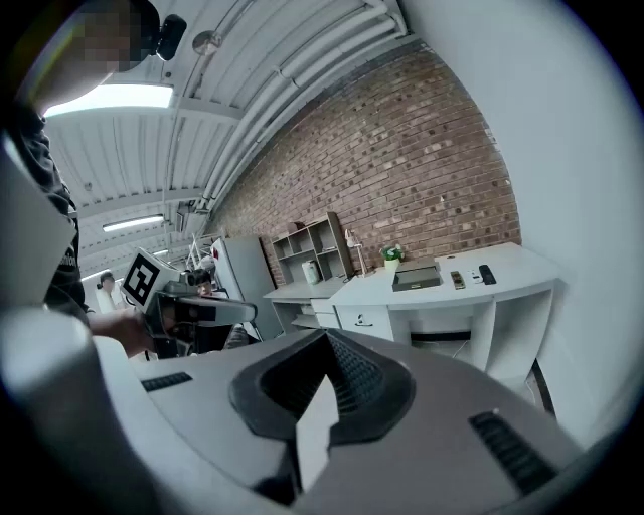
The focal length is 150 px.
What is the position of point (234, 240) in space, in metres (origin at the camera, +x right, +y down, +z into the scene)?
(-1.187, -0.200, 1.817)

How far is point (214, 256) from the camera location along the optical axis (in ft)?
5.98

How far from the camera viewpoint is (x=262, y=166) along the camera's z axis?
5.861 feet

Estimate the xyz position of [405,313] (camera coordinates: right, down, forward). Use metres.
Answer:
(0.606, 0.438, 1.049)

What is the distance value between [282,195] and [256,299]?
1372mm

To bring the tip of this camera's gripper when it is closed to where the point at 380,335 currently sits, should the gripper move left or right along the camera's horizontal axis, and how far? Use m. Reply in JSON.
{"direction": "right", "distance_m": 0.326}

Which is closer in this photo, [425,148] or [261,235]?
[425,148]

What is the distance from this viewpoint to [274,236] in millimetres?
1972

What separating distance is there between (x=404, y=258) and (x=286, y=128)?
1857mm

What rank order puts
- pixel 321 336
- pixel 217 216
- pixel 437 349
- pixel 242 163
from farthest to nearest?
1. pixel 217 216
2. pixel 242 163
3. pixel 437 349
4. pixel 321 336

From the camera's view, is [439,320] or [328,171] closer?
[439,320]

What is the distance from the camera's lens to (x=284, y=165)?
157.1 centimetres

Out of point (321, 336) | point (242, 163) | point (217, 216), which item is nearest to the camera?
point (321, 336)

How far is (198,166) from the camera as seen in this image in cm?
187.7

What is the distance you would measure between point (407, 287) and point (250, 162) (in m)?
2.49

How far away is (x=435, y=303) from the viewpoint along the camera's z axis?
1.784ft

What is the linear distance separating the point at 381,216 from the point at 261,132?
168.7cm

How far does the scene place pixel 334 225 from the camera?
4.315 ft

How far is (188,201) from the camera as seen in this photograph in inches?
106.43

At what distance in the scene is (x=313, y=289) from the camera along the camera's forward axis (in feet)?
4.49

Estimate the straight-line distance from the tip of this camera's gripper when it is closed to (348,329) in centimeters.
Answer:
92.7

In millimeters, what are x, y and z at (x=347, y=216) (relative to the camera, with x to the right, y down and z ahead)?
(195, -351, 1320)

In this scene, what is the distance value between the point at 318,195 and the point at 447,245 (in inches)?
46.87

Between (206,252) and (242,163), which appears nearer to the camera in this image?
(242,163)

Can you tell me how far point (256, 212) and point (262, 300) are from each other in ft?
4.14

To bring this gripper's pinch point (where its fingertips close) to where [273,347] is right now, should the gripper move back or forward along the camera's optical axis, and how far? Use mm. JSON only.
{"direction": "back", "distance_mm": 32}

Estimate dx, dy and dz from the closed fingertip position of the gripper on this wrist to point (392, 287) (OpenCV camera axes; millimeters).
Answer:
(353, 107, 632)
